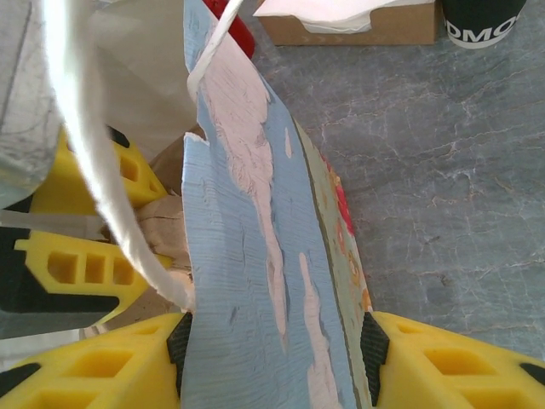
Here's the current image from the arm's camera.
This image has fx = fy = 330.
[request] fingertips to the left of the box seen at <341, 20>? Return JSON.
[reply] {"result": true}
[request] Which sideways direction is away from the dark lettered cup seen at <481, 20> for the gripper, left or right? Return JSON.
[reply] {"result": "left"}
